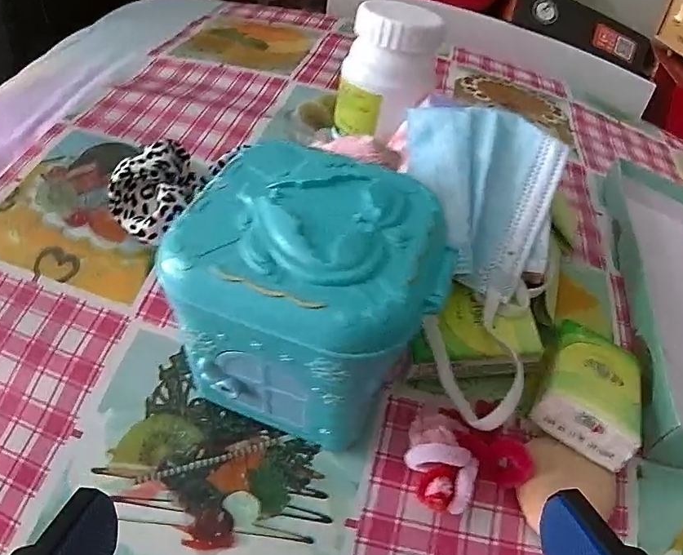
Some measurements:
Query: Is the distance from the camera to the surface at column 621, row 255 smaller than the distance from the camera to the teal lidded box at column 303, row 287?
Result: No.
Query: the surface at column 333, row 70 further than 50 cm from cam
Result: No.
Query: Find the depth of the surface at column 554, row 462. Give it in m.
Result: Approx. 0.177 m.
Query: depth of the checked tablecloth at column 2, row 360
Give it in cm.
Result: Approx. 18.9 cm.
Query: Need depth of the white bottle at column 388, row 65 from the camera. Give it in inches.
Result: Approx. 10.3 in.
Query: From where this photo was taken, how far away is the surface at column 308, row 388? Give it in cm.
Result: Approx. 15.1 cm.
